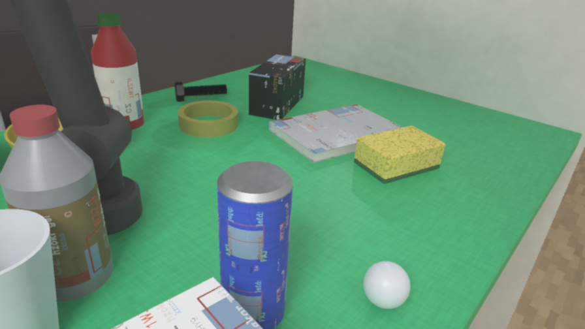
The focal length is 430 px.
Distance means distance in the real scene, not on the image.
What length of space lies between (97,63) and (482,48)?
0.67 m

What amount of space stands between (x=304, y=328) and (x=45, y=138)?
248mm

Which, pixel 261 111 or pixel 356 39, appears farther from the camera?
pixel 356 39

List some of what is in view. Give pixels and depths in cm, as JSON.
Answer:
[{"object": "ball", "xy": [386, 284], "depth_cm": 35.4}, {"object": "bottle", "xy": [117, 70], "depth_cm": 61.3}, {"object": "box", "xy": [276, 87], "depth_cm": 69.9}]

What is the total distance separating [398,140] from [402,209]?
0.12m

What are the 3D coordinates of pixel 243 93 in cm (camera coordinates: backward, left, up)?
(-83.5, 9.6, 13.9)

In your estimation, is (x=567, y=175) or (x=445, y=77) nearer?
(x=567, y=175)

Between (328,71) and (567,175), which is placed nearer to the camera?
(567,175)

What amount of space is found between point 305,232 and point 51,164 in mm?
253

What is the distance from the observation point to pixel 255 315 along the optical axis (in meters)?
0.33

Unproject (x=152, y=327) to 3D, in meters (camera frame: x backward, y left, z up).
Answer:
(-0.246, 0.080, -0.093)

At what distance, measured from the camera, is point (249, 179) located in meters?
0.29

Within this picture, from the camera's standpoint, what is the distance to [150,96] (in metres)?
0.79

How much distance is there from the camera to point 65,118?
39.0 centimetres

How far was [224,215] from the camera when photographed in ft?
0.96

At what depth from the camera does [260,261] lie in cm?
30.2

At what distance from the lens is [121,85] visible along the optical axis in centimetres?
62.5

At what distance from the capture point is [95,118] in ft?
1.31
